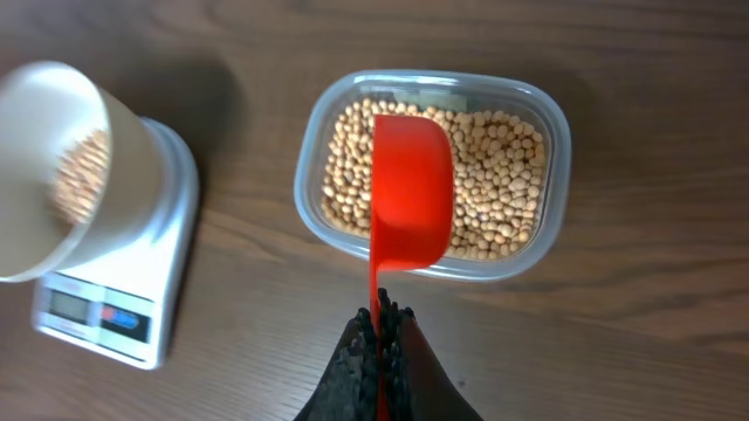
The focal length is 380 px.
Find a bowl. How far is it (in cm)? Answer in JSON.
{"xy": [55, 107], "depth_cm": 32.8}
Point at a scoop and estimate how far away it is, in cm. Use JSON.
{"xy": [412, 159], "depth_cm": 12.4}
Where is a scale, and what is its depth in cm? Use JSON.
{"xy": [105, 303], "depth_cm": 34.7}
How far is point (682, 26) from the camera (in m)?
0.263
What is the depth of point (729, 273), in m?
0.232
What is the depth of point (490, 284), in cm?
27.0
